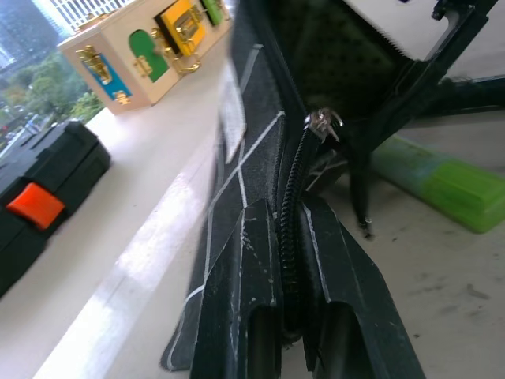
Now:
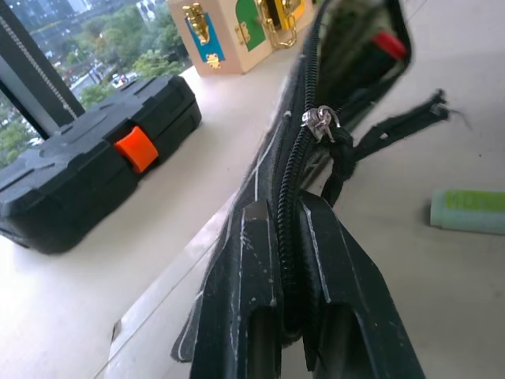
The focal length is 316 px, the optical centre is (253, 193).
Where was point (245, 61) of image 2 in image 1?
[152, 93]
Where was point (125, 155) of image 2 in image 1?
[22, 215]
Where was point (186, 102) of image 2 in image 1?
[88, 146]
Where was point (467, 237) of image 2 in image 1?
hidden
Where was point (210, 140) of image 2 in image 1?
[118, 180]
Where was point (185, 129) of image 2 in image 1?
[92, 174]
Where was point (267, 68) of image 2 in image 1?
[175, 95]
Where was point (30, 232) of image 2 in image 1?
out of view
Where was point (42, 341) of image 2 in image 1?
out of view
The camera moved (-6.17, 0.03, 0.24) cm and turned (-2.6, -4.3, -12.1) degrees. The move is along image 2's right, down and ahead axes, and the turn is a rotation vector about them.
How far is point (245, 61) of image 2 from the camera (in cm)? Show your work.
In image 1: (152, 93)
Lens distortion: small
With the camera's turn undone = (152, 93) rotated by (2.6, 4.3, 12.1) degrees = (200, 63)
Parallax in x = 200 - 245 = -45 px
Pixels from centre = 200 - 253 = -53 px
Depth = (focal length × move right - pixels from centre × move ahead) / parallax = (316 × (-6.17) - (-53) × 0.24) / (-45) = (-1949.72 - (-12.72)) / (-45) = -1937 / (-45) = 43.0 cm
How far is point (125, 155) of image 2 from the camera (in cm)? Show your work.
In image 1: (22, 215)
Lens distortion: small
With the camera's turn undone = (22, 215) rotated by (2.6, 4.3, 12.1) degrees = (58, 156)
Parallax in x = 58 - 125 = -67 px
Pixels from centre = 58 - 253 = -195 px
Depth = (focal length × move right - pixels from centre × move ahead) / parallax = (316 × (-6.17) - (-195) × 0.24) / (-67) = (-1949.72 - (-46.8)) / (-67) = -1902.92 / (-67) = 28.4 cm
